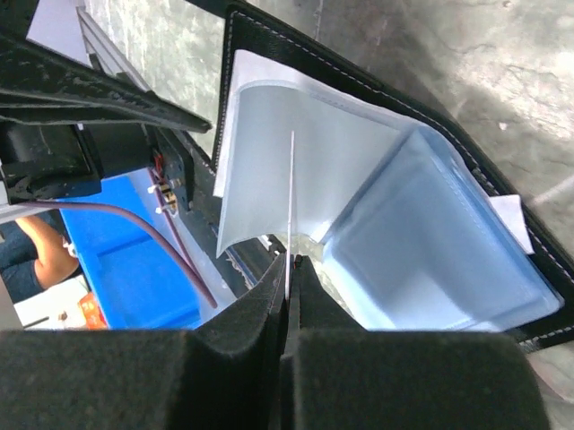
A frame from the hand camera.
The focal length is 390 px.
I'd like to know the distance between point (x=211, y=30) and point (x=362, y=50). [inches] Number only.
5.5
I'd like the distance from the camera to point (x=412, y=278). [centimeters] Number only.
15.1
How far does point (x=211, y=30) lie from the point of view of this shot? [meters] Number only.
0.252
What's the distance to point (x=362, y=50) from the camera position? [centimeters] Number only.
14.9
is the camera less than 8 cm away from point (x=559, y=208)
no
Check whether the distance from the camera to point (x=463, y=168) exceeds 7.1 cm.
yes
